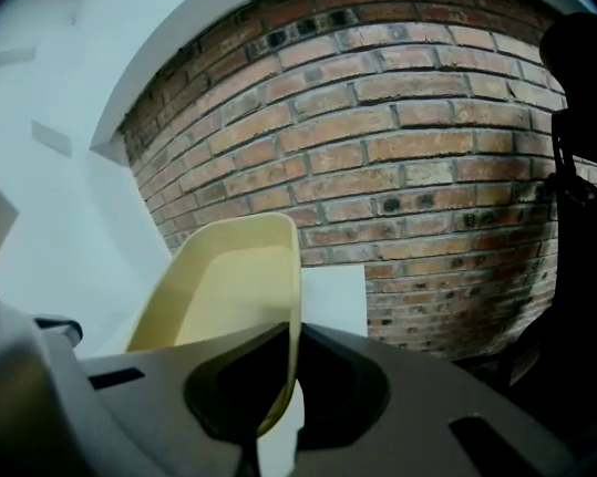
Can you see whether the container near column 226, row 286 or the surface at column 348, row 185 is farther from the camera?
The surface at column 348, row 185, I'd say.
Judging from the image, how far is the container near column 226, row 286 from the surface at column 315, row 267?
roughly 33.2 centimetres
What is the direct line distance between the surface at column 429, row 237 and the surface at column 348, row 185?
22.9 centimetres
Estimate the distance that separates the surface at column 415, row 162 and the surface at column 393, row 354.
Somewhere around 35.9 centimetres.
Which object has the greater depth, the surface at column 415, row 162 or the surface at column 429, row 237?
The surface at column 429, row 237 is further away.
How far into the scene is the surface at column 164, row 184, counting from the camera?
48.7 centimetres, roughly.
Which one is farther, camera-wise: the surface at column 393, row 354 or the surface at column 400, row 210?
It's the surface at column 400, row 210.
